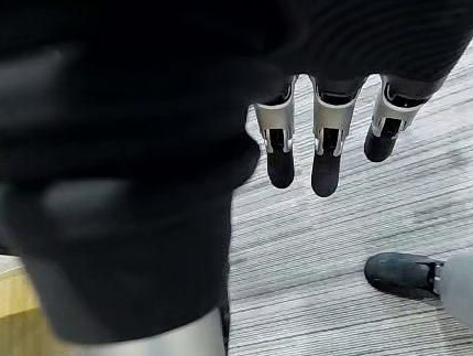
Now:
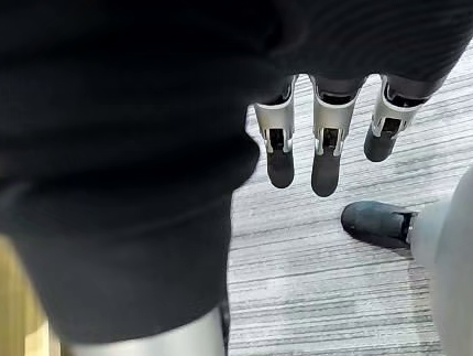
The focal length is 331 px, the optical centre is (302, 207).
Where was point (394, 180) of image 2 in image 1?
[414, 229]
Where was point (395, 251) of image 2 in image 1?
[423, 302]
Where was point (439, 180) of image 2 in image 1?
[459, 227]
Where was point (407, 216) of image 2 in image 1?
[432, 266]
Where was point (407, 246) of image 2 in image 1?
[436, 296]
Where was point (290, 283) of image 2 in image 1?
[319, 340]
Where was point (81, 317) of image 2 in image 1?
on the gripper
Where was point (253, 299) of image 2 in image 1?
out of view
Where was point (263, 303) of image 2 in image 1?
out of view
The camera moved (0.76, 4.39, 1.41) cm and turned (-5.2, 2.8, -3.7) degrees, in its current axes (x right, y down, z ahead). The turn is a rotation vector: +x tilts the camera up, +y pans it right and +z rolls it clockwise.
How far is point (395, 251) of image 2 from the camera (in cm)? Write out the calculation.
In image 1: (423, 302)
Lens distortion: small
Corrected for the turn = (423, 302) rotated by (5.2, -2.8, 3.7) degrees = (397, 276)
Disparity in y = 276 - 251 = 25 px
Pixels from centre = 276 - 207 = 69 px
Depth = (focal length × move down - pixels from centre × move ahead) / disparity = (331 × 4.39 - 69 × 1.41) / 25 = (1453.09 - 97.29) / 25 = 1355.8 / 25 = 54.2 cm
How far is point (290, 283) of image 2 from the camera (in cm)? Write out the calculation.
In image 1: (319, 340)
Lens distortion: small
Corrected for the turn = (319, 340) rotated by (5.2, -2.8, 3.7) degrees = (295, 306)
Disparity in y = 306 - 283 = 23 px
Pixels from centre = 306 - 207 = 99 px
Depth = (focal length × move down - pixels from centre × move ahead) / disparity = (331 × 4.39 - 99 × 1.41) / 23 = (1453.09 - 139.59) / 23 = 1313.5 / 23 = 57.1 cm
